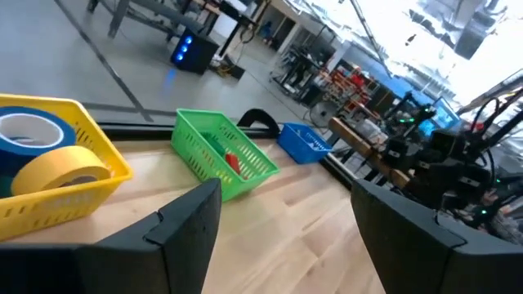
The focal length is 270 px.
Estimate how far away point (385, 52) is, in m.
3.826
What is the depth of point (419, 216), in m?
0.072
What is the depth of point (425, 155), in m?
0.545
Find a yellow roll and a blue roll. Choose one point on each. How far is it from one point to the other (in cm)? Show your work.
Yellow roll: pixel (66, 171), depth ≈ 19.5 cm
Blue roll: pixel (29, 134), depth ≈ 21.9 cm
Difference across the image ≈ 5.7 cm
Depth difference = 21.9 - 19.5 = 2.4 cm
Total distance = sqrt(difference across the image^2 + depth difference^2) = sqrt(5.7^2 + 2.4^2) = 6.2 cm
